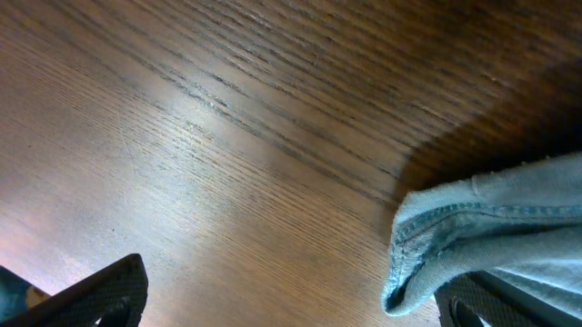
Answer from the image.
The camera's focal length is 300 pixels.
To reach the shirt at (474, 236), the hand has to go right.
